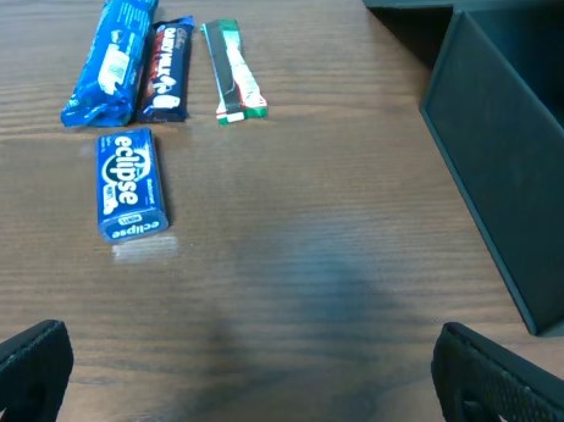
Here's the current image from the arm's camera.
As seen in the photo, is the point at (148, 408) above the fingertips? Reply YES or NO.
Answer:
NO.
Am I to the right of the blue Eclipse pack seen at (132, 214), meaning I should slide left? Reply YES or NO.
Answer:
YES.
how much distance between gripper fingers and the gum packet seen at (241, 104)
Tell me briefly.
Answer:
approx 23.5 cm
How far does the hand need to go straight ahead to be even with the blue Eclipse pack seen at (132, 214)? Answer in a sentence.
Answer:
That'd be 13.6 cm.
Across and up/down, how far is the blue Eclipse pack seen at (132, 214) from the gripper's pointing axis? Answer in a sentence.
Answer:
Move the gripper 6.8 cm to the left and 3.6 cm down.
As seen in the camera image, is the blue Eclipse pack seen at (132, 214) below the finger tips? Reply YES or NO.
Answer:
NO.
